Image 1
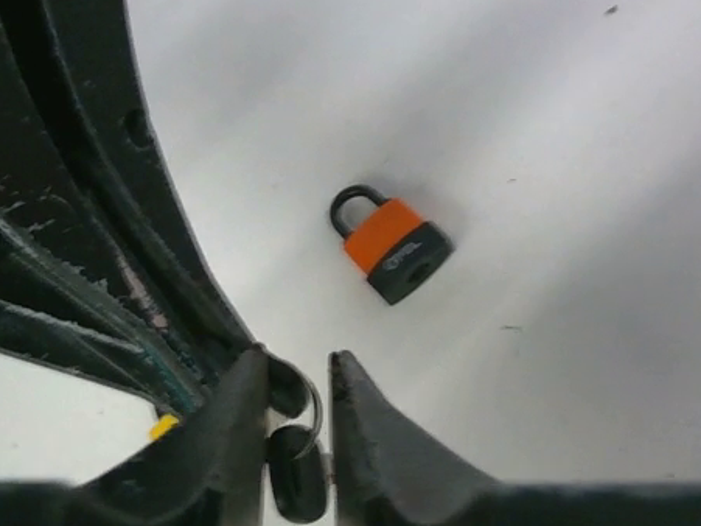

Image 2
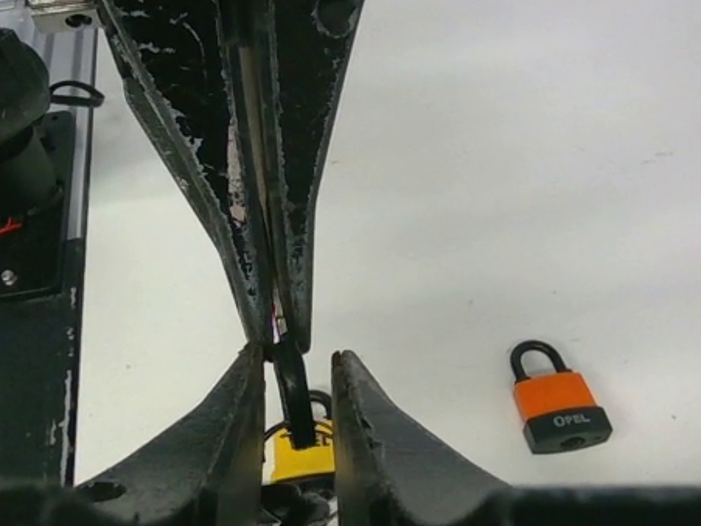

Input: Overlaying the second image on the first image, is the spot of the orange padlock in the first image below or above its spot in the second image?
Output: above
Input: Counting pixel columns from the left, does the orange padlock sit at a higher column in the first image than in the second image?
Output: no
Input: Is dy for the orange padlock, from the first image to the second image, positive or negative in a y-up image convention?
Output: negative
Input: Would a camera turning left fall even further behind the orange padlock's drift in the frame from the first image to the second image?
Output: yes
